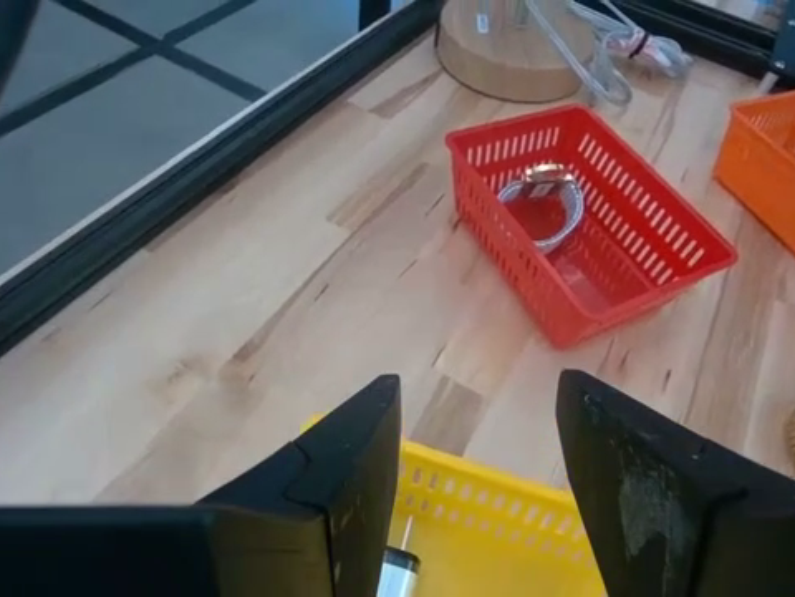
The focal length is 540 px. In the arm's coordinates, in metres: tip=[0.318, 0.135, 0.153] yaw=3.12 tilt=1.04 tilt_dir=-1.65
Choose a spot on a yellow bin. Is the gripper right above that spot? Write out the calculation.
Yellow bin: pixel (501, 544)
Spot straight below the gripper: (427, 565)
Gap right in the image ≈ 0.035 m
Gap up in the image ≈ 0.014 m
Image right, in the arm's axes = (cos(yaw), sin(yaw)) = (cos(3.12), sin(3.12)) = (-1.000, 0.022)
Image up, in the arm's axes = (-sin(yaw), cos(yaw)) = (-0.022, -1.000)
Move = gap right × image right + gap up × image up = 0.035 × (-1.000, 0.022) + 0.014 × (-0.022, -1.000) = (-0.035, -0.013) m
Goal = tip + move = (0.318, 0.135) + (-0.035, -0.013) = (0.283, 0.122) m
Distance to move = √((-0.035)² + (-0.013)²) = 0.037 m
Lined up (within 0.02 m)? 0.037 ≥ 0.02, so no
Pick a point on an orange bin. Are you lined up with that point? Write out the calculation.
Orange bin: pixel (790, 165)
Spot straight below the gripper: (427, 565)
Gap right in the image ≈ 0.237 m
Gap up in the image ≈ 0.241 m
Image right, in the arm's axes = (cos(yaw), sin(yaw)) = (cos(3.12), sin(3.12)) = (-1.000, 0.022)
Image up, in the arm's axes = (-sin(yaw), cos(yaw)) = (-0.022, -1.000)
Move = gap right × image right + gap up × image up = 0.237 × (-1.000, 0.022) + 0.241 × (-0.022, -1.000) = (-0.242, -0.236) m
Goal = tip + move = (0.318, 0.135) + (-0.242, -0.236) = (0.076, -0.101) m
Distance to move = √((-0.242)² + (-0.236)²) = 0.338 m
Lined up (within 0.02 m)? 0.338 ≥ 0.02, so no
